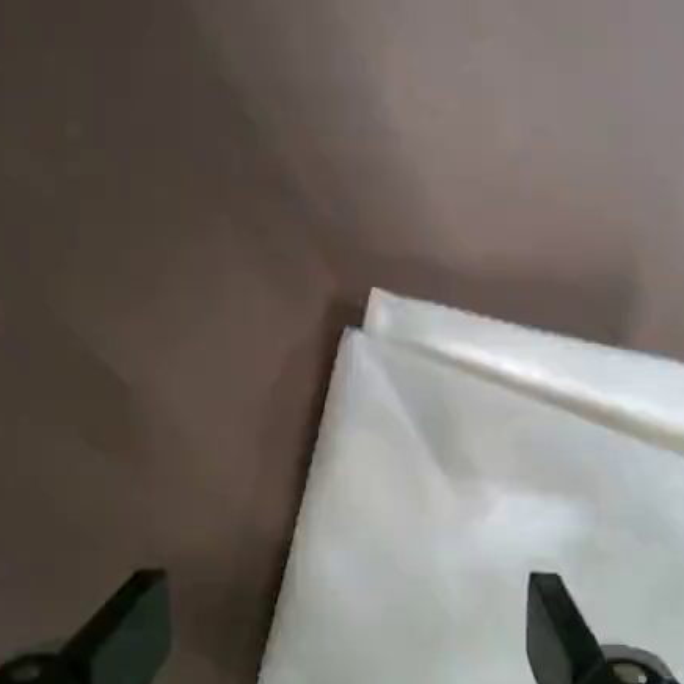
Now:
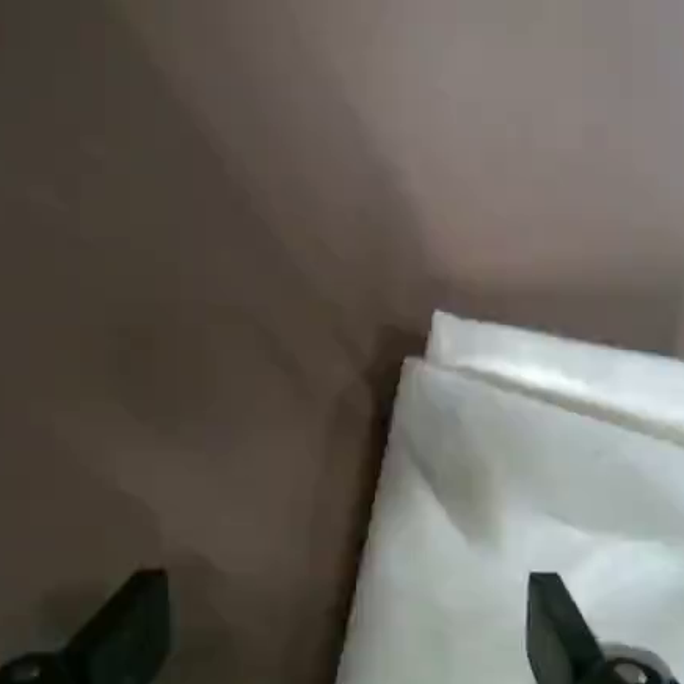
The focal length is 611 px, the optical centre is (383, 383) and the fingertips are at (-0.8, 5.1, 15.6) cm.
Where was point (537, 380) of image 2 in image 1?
[466, 355]
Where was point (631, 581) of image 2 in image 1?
[530, 531]
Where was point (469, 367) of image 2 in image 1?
[404, 341]
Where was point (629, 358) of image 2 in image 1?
[553, 340]
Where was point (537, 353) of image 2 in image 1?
[468, 331]
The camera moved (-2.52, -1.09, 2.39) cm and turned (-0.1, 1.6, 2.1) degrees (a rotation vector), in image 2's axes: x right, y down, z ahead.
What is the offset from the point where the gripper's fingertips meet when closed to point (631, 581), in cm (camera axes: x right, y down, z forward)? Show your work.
In image 1: (530, 531)
Lens distortion: small
Corrected for the turn = (530, 531) rotated by (0.1, -1.6, -2.1) degrees = (517, 524)
Shift in x = 517 − 631 = -114 px
Pixels from centre = 517 − 383 = 134 px
Depth = (focal length × move right − pixels from centre × move ahead) / shift = (611 × (-2.52) − 134 × 2.39) / (-114) = (-1539.72 − 320.26) / (-114) = -1859.98 / (-114) = 16.3 cm
Right of the camera = (x − centre x) × depth / focal length = (631 − 383) × 16.3 / 611 = 6.6 cm
Down from the camera = (y − centre y) × depth / focal length = (581 − 383) × 16.3 / 611 = 5.3 cm
From the fingertips = (right, down, depth) − fingertips = (6.6, 5.3, 16.3) − (-0.8, 5.1, 15.6) = (7.4, 0.2, 0.7) cm
Between the fingers? no
